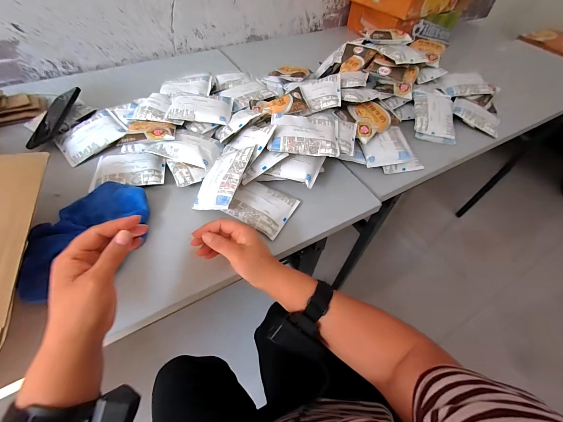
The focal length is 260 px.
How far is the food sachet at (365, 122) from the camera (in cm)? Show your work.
Edges: (344, 103), (374, 137)
Physical size ≈ 9.9 cm
Apparent size = sqrt((374 - 344)^2 + (137 - 103)^2) = 45 px
Distance = focal length * physical size / apparent size = 260 * 9.9 / 45 = 57.2 cm
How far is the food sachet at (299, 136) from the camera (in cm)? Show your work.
Edges: (267, 145), (339, 152)
Physical size ≈ 13.9 cm
Apparent size = sqrt((339 - 267)^2 + (152 - 145)^2) = 72 px
Distance = focal length * physical size / apparent size = 260 * 13.9 / 72 = 50.2 cm
